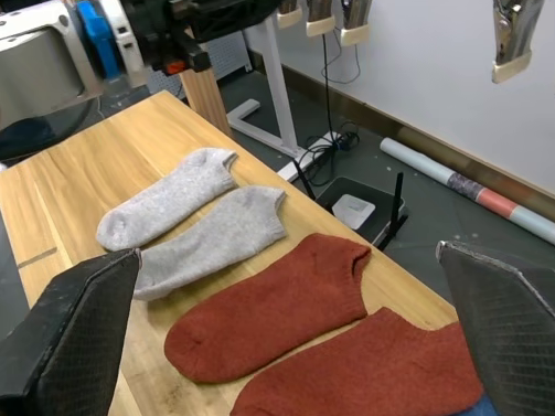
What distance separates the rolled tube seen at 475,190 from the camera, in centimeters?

Approximately 120.3 centimeters.

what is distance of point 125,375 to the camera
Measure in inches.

Approximately 13.7 inches.

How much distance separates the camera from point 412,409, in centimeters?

Approximately 28.1 centimeters.

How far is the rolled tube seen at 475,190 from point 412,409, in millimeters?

Approximately 1042 millimeters.

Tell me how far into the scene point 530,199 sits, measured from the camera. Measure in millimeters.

Approximately 1137 millimeters.

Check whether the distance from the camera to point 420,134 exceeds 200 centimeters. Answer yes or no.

No.

